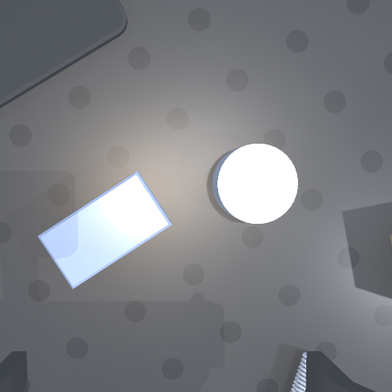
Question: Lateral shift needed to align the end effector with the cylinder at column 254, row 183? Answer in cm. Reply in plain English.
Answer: The side-to-side move that centers the gripper on the cylinder at column 254, row 183 is 5.2 cm to the right.

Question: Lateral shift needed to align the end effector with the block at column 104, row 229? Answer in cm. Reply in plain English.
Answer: The side-to-side move that centers the gripper on the block at column 104, row 229 is 3.5 cm to the left.

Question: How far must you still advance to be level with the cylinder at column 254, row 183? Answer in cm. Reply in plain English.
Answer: The forward offset of the cylinder at column 254, row 183 from the gripper's fingertips along the gripper's axis is 11.5 cm.

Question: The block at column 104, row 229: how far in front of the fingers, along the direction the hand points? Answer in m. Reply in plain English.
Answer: Counting only the direction the gripper points, the block at column 104, row 229 is ahead of the jaw tips by 0.111 m.

